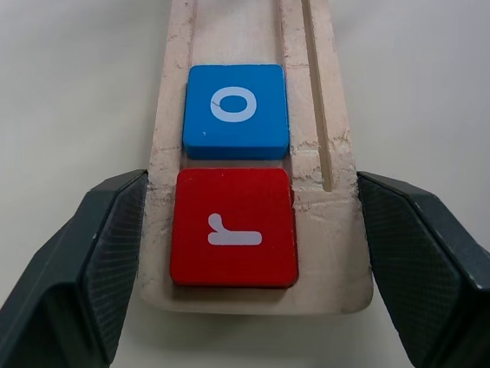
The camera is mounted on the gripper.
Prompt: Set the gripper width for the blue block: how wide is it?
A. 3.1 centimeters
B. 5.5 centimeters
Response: A

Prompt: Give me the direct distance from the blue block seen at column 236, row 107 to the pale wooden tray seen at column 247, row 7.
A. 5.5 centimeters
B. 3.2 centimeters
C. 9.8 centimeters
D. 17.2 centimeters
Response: A

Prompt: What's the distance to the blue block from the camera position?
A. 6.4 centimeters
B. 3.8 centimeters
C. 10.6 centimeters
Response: C

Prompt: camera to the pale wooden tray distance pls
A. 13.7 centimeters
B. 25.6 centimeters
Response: A

